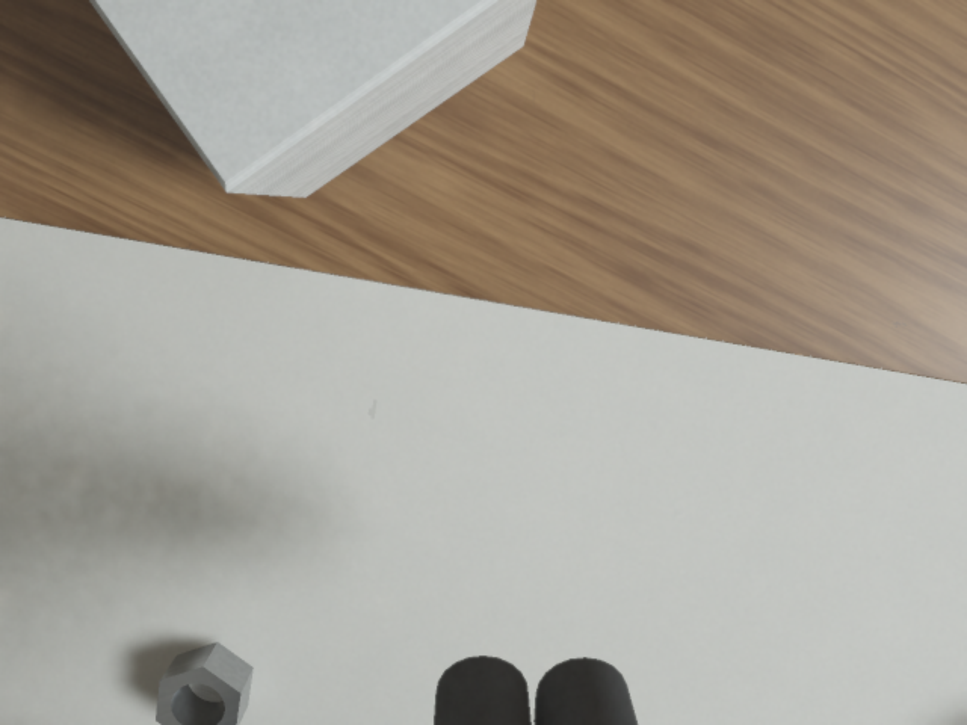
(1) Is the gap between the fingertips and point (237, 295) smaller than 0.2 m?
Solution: yes
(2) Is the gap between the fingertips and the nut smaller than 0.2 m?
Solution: yes
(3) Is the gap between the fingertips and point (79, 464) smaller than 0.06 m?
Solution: no
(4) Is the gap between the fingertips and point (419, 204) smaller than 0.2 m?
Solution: yes
